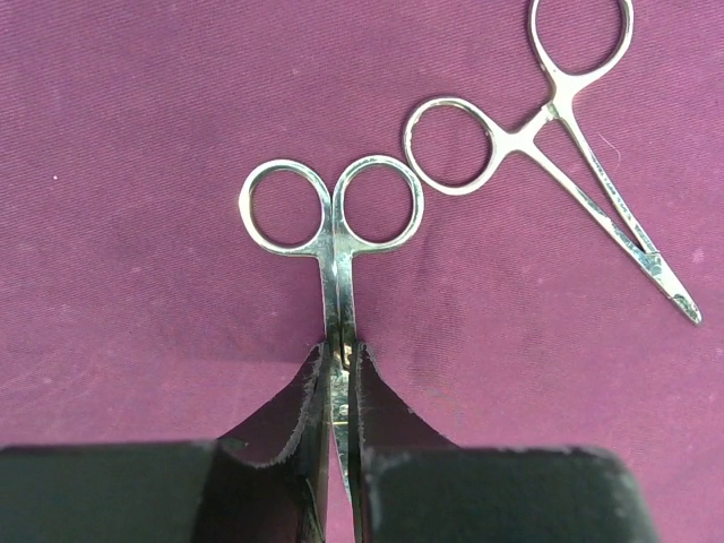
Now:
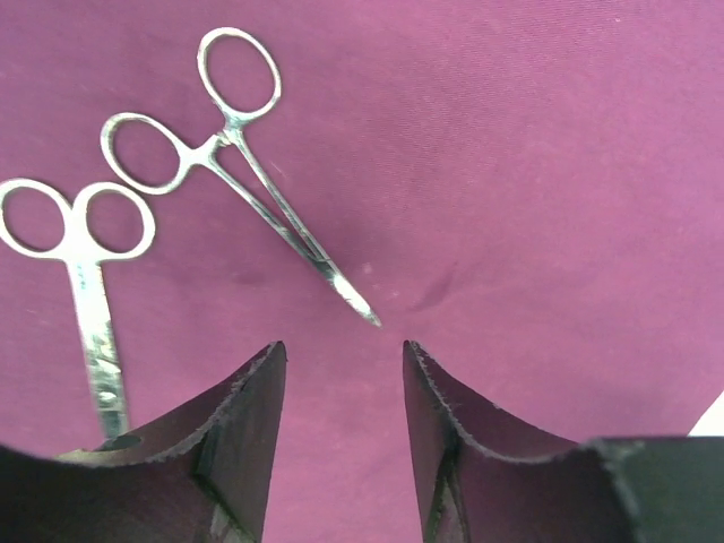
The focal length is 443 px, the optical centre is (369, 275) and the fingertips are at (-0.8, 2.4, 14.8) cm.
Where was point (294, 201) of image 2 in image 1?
[623, 183]
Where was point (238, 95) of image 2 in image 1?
[571, 53]
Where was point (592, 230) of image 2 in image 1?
out of view
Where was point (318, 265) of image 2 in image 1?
[646, 260]
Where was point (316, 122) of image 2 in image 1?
[666, 74]
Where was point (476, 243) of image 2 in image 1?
out of view
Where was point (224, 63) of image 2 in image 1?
[559, 13]
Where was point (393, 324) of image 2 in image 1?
[714, 319]
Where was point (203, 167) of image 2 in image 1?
[519, 154]
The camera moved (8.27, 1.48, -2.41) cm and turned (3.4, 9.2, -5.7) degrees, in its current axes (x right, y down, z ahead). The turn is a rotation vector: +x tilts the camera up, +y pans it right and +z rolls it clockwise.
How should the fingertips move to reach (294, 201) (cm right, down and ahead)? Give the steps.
In image 1: (623, 183)
Lens distortion: small
Corrected for the turn = (623, 183) rotated by (-3.4, -9.2, 5.7) degrees = (540, 236)
Shift in x = 540 − 294 = 246 px
Pixels from centre = 540 − 369 = 171 px
Depth = (focal length × move right − pixels from centre × move ahead) / shift = (443 × 8.27 − 171 × (-2.41)) / 246 = (3663.61 − (-412.11)) / 246 = 4075.72 / 246 = 16.6 cm
Right of the camera = (x − centre x) × depth / focal length = (294 − 369) × 16.6 / 443 = -2.8 cm
Down from the camera = (y − centre y) × depth / focal length = (201 − 275) × 16.6 / 443 = -2.8 cm
Offset = (right, down, depth) − fingertips = (-2.8, -2.8, 16.6) − (-0.8, 2.4, 14.8) = (-2.0, -5.2, 1.8) cm
Between the fingers? no
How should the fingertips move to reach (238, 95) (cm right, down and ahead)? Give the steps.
In image 1: (571, 53)
Lens distortion: small
Corrected for the turn = (571, 53) rotated by (-3.4, -9.2, 5.7) degrees = (504, 113)
Shift in x = 504 − 238 = 266 px
Pixels from centre = 504 − 369 = 135 px
Depth = (focal length × move right − pixels from centre × move ahead) / shift = (443 × 8.27 − 135 × (-2.41)) / 266 = (3663.61 − (-325.35)) / 266 = 3988.96 / 266 = 15.0 cm
Right of the camera = (x − centre x) × depth / focal length = (238 − 369) × 15.0 / 443 = -4.4 cm
Down from the camera = (y − centre y) × depth / focal length = (95 − 275) × 15.0 / 443 = -6.1 cm
Offset = (right, down, depth) − fingertips = (-4.4, -6.1, 15.0) − (-0.8, 2.4, 14.8) = (-3.6, -8.5, 0.2) cm
Between the fingers? no
